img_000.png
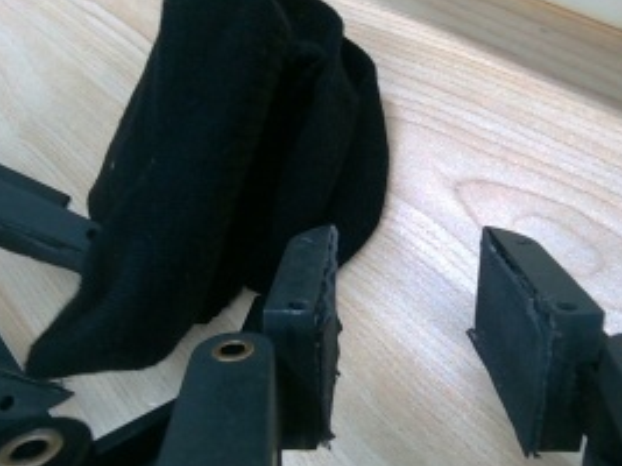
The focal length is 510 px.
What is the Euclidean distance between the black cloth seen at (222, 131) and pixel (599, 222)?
Approx. 9.7 cm
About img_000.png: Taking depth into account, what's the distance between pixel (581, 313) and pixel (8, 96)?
Approx. 26.0 cm
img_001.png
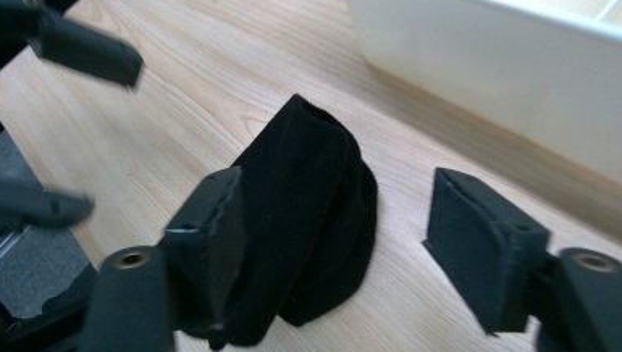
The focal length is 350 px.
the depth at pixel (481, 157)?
Approx. 17.1 cm
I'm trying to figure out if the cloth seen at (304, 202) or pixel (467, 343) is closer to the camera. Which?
Pixel (467, 343)
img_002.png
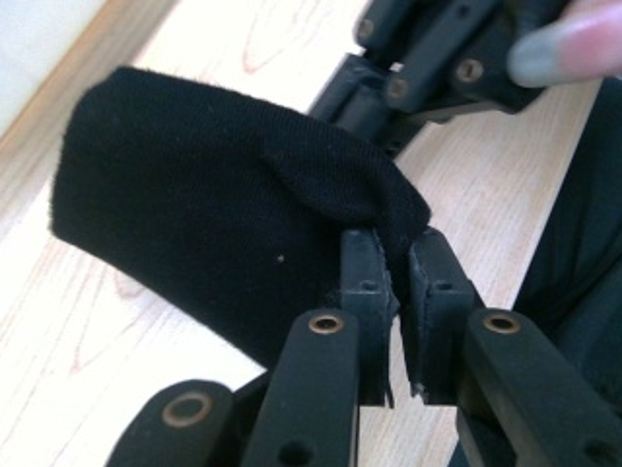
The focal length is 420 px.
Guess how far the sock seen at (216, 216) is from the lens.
Approx. 8.7 cm
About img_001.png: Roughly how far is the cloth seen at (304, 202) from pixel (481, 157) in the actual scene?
Approx. 8.9 cm
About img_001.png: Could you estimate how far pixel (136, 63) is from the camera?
Approx. 15.7 cm
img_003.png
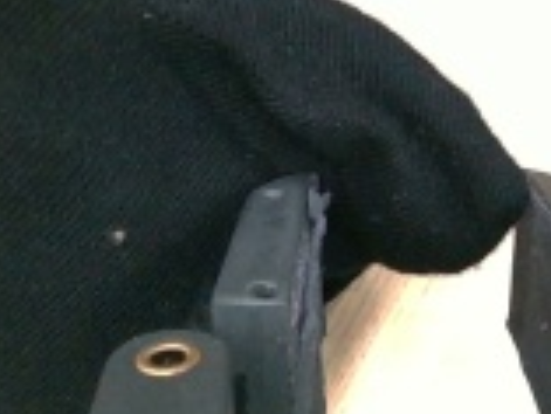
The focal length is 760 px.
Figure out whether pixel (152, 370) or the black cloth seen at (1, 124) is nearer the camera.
Pixel (152, 370)
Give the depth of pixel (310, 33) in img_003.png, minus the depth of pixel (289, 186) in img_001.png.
-8.7 cm
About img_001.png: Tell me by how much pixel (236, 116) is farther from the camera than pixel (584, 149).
Approx. 8.5 cm
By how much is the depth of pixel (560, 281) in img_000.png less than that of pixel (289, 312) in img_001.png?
9.1 cm
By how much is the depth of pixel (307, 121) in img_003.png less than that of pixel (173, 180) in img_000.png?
3.1 cm
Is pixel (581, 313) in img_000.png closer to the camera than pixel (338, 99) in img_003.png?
Yes
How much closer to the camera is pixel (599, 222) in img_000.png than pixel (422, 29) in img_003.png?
2.8 cm
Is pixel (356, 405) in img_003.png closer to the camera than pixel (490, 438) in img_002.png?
No
